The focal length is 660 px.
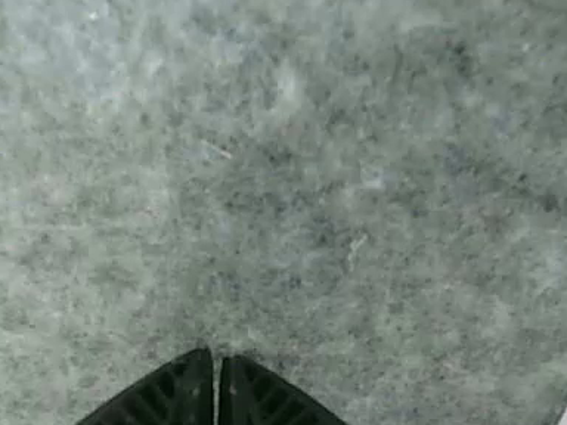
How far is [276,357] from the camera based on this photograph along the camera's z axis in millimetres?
125

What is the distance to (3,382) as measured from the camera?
4.79 inches

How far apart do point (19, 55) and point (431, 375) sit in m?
0.093

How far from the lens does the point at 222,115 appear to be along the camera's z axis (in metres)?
0.115

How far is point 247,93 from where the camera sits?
0.114 m

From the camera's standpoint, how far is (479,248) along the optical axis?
4.85 inches

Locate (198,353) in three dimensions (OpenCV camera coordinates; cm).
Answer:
(-1.6, 2.6, 12.0)

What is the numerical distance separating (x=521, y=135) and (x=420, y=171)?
0.019m

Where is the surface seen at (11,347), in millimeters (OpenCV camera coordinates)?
(-50, 25, 120)

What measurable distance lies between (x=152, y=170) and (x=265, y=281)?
2.8 centimetres

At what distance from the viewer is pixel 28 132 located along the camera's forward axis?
0.113 metres

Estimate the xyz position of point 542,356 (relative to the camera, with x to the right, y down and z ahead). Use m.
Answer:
(0.050, 0.028, 0.129)

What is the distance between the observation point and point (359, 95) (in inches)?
4.56

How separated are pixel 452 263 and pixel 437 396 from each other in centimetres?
2.7

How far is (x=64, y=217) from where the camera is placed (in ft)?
0.381

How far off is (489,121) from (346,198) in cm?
2.8

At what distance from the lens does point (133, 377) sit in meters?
0.123

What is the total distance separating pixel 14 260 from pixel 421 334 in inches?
3.00
